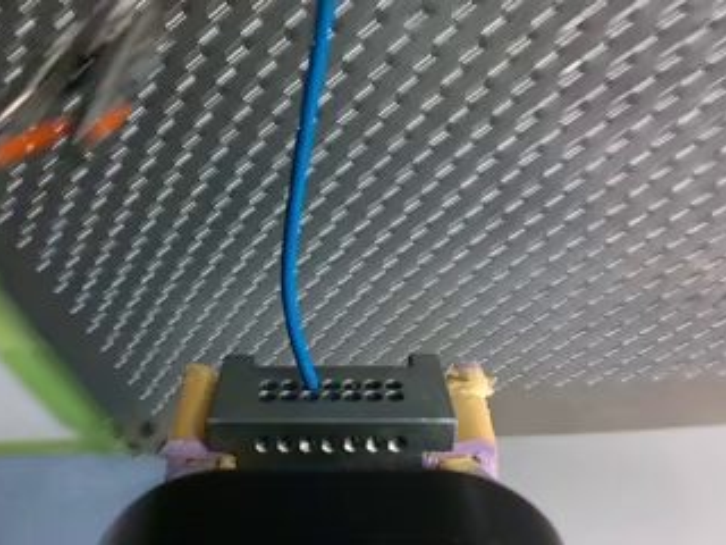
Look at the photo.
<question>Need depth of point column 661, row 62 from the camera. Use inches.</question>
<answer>About 11.8 in from the camera.</answer>
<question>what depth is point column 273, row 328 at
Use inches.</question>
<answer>Around 17.3 in.</answer>
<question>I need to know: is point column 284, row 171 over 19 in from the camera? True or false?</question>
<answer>false</answer>
